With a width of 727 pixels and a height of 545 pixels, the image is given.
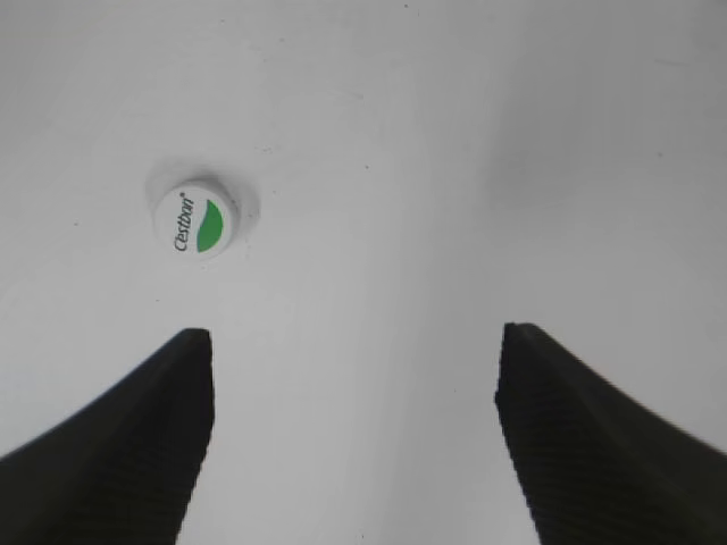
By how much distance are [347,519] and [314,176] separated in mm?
161

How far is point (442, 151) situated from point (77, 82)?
14.2 cm

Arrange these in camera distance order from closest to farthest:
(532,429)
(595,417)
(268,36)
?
(595,417) → (532,429) → (268,36)

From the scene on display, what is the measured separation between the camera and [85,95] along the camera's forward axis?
0.698 ft

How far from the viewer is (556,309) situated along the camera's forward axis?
0.24 meters

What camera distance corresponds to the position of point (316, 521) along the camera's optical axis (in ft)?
0.86

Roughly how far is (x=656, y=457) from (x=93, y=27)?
0.726 feet

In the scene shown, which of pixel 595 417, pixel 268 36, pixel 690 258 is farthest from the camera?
pixel 690 258

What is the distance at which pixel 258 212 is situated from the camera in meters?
0.23

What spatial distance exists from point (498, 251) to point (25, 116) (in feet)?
0.63

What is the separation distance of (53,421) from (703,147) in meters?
0.30

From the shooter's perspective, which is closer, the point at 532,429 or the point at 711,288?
the point at 532,429

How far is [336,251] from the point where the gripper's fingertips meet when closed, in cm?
11.5

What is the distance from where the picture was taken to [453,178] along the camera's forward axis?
8.95 inches

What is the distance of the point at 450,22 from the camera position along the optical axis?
213 millimetres

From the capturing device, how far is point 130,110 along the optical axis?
0.21 m

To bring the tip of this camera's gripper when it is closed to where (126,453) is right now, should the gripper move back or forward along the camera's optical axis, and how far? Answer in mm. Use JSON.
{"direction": "back", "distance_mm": 42}

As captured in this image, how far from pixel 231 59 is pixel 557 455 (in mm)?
180

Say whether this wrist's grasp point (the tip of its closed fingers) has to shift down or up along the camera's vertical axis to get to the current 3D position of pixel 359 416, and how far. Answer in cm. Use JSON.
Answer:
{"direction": "down", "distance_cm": 4.8}

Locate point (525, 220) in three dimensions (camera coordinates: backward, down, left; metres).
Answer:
(-0.233, -0.013, -0.066)

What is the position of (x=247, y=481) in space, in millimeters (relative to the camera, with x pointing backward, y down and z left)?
(-256, 105, 54)

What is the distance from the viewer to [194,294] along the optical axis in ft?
0.77

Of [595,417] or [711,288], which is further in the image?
[711,288]

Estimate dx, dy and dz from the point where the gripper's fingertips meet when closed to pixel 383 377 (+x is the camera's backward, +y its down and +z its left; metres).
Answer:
(-0.126, 0.030, -0.009)

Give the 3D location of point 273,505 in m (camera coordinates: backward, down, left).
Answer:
(-0.260, 0.118, 0.043)

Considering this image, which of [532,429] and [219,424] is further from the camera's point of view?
[219,424]

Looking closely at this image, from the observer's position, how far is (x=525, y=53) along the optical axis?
8.54 inches
